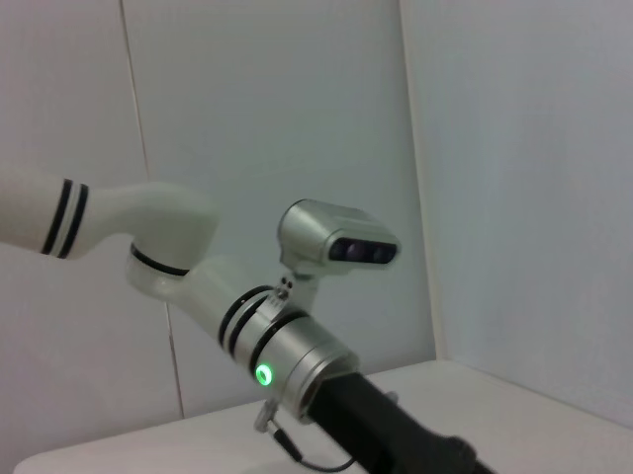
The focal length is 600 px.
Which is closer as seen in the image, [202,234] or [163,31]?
[202,234]

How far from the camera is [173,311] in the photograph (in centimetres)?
75.3

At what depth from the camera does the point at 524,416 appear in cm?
67.1

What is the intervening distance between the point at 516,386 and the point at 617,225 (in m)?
0.260

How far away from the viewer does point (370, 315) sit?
85.7 centimetres

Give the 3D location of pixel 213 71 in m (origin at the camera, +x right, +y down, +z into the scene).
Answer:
(-0.137, -0.208, 0.749)

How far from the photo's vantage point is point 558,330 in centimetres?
69.1

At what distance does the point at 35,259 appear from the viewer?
695 mm

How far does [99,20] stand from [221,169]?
0.218m

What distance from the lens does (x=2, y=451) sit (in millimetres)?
699

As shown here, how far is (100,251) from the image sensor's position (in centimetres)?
71.9

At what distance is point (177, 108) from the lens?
737 millimetres

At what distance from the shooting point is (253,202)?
78.3cm

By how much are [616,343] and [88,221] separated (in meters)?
0.524

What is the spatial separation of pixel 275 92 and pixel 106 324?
0.359 metres

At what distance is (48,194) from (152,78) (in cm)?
34.7

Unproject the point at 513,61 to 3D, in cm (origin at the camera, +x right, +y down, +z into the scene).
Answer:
(21.6, -20.1, 68.5)

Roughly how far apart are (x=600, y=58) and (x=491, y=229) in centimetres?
24.8

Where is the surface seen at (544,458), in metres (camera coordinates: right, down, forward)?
(0.211, 0.210, 0.576)

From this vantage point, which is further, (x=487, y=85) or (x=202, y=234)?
(x=487, y=85)
